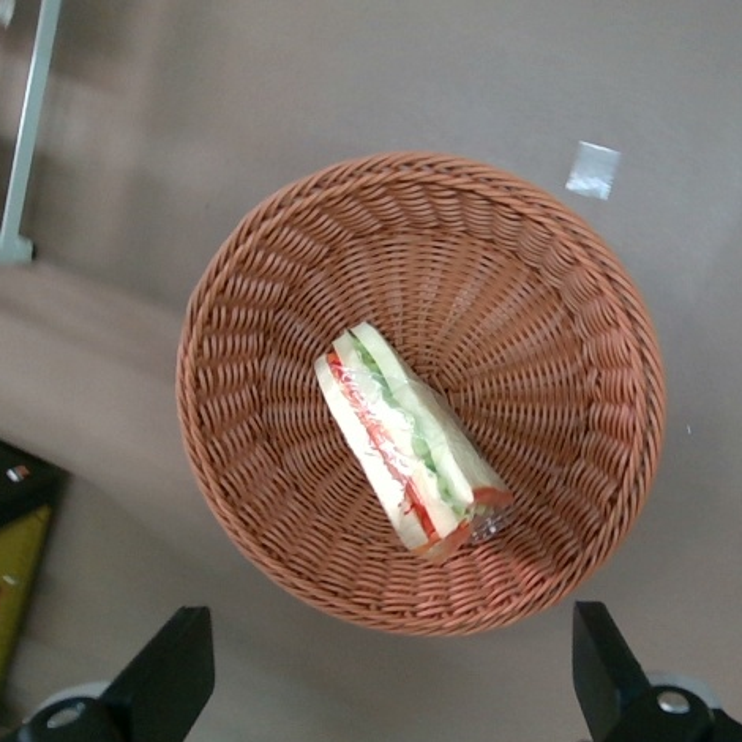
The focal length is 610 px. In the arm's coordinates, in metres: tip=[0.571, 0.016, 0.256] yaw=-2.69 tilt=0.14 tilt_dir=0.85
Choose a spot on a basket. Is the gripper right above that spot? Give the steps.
Basket: at (264, 269)
Spot straight below the gripper: (460, 387)
Offset right in the image: about -0.119 m
Offset up in the image: about 0.078 m
Image right, in the arm's axes = (cos(yaw), sin(yaw)) = (cos(-2.69), sin(-2.69)) = (-0.900, -0.436)
Image up, in the arm's axes = (-sin(yaw), cos(yaw)) = (0.436, -0.900)
Move = offset right * image right + offset up * image up = -0.119 * (-0.900, -0.436) + 0.078 * (0.436, -0.900) = (0.141, -0.018) m
Goal = tip + move = (0.571, 0.016) + (0.141, -0.018) = (0.712, -0.002) m
Length of the move = sqrt(0.141^2 + (-0.018)^2) = 0.142 m
Lined up (within 0.02 m)? 0.142 >= 0.02, so no
